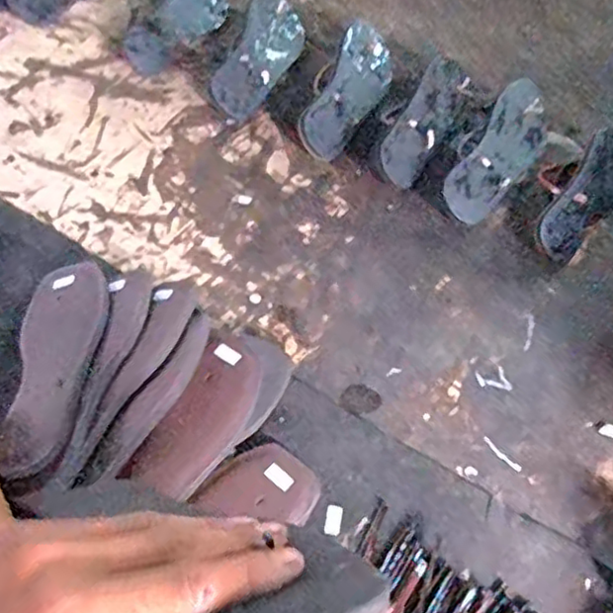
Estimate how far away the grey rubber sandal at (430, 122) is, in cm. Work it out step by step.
Opposite edges: (459, 65), (388, 181)
Actual span ≈ 18.3 cm
Span in the image = √((459 - 388)² + (181 - 65)²) = 136 px
Focal length ≈ 660 px
Distance from the camera = focal length · actual span / span in the image = 660 · 18.3 / 136 = 88.8 cm
